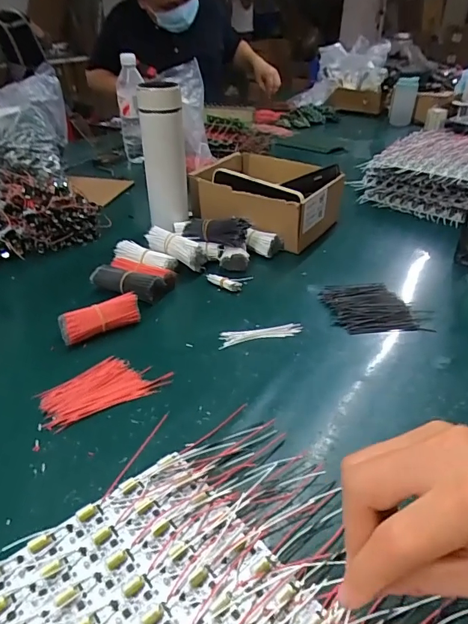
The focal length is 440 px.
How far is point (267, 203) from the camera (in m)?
0.699
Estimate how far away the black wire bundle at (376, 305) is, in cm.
55.5
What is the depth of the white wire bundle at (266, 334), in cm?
51.5
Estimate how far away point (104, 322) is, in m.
0.489
